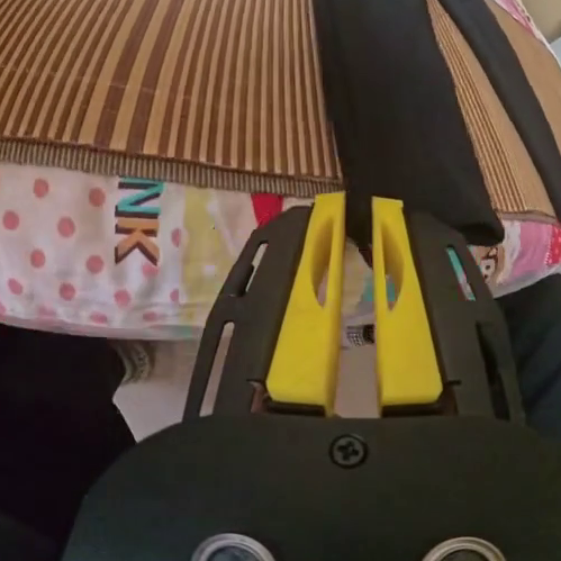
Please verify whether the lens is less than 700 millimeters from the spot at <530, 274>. Yes
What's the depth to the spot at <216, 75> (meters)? 0.244 meters from the camera.
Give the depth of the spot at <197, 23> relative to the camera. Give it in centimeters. The camera is 24.1 centimeters from the spot at <197, 23>.
